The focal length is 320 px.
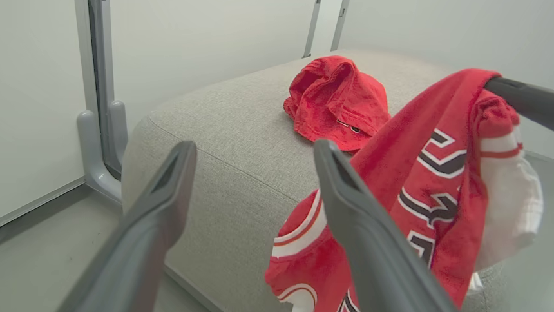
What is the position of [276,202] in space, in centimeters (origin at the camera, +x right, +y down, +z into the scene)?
(-0.1, 5.4, 37.7)

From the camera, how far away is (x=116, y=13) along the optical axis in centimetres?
63.6

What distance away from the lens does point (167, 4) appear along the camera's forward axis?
73.3 cm

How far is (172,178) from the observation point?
85 mm

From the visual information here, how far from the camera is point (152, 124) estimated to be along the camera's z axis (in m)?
0.490

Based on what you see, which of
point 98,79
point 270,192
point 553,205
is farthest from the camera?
point 553,205

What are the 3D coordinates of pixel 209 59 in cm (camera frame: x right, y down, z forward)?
(-21.0, -30.0, 95.2)

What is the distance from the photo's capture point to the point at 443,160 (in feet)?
0.612

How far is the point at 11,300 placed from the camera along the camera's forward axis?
1.806 feet

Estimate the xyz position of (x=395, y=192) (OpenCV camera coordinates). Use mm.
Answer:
(80, 24, 217)

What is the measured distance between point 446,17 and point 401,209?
4.099 ft

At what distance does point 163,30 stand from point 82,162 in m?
0.375

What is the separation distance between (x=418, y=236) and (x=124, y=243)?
6.97 inches

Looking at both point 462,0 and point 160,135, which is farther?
point 462,0

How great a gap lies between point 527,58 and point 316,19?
0.833 metres

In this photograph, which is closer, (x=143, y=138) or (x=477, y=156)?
(x=477, y=156)

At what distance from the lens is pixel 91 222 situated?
2.394 ft

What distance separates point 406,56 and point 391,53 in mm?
52

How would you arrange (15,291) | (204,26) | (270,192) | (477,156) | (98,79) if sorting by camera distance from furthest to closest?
(204,26) > (98,79) > (15,291) > (270,192) > (477,156)

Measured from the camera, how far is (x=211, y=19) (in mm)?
884

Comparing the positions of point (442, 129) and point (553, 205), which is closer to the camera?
point (442, 129)

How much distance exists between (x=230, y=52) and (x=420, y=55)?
775mm

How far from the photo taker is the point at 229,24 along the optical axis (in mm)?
962
